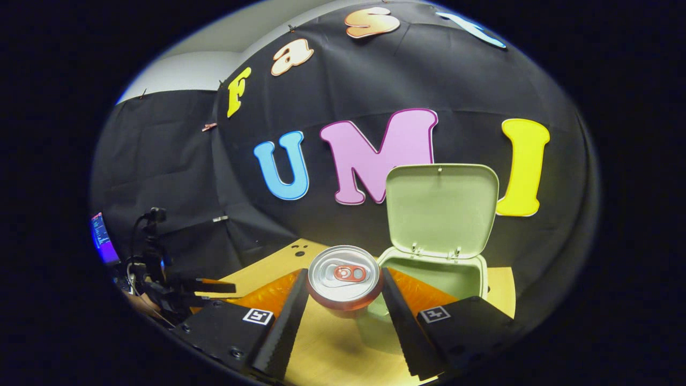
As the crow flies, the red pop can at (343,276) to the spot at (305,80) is six hundred thirty-three millimetres.
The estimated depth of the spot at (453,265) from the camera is two hundred forty-five millimetres.
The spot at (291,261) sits seven hundred forty-one millimetres from the camera.
